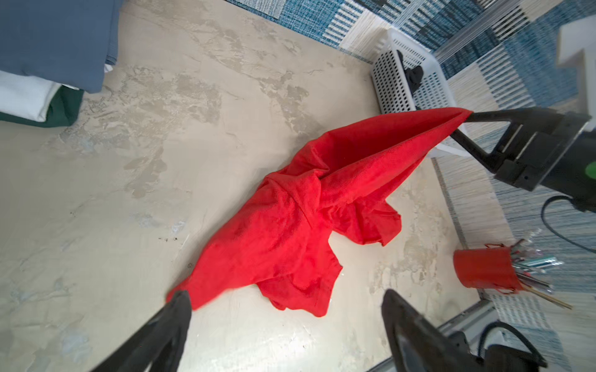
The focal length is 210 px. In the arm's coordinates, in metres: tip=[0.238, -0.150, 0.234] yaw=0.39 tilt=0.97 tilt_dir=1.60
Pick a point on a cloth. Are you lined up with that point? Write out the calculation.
Cloth: at (270, 248)
Going straight down, the gripper lands at: (209, 286)
Offset right in the picture ≈ 0.071 m
Offset up in the picture ≈ 0.043 m
Picture right, in the arm's axes = (cos(yaw), sin(yaw)) = (cos(0.39), sin(0.39)) = (0.925, 0.380)
Picture up, in the arm's axes = (-sin(yaw), cos(yaw)) = (-0.380, 0.925)
Move = offset right · picture right + offset up · picture up = 0.071 · (0.925, 0.380) + 0.043 · (-0.380, 0.925) = (0.049, 0.067) m
New position = tip + move = (0.238, -0.150) + (0.049, 0.067) = (0.287, -0.083) m
Distance to move = √(0.049² + 0.067²) = 0.083 m
Lined up (within 0.02 m)? 0.083 ≥ 0.02, so no
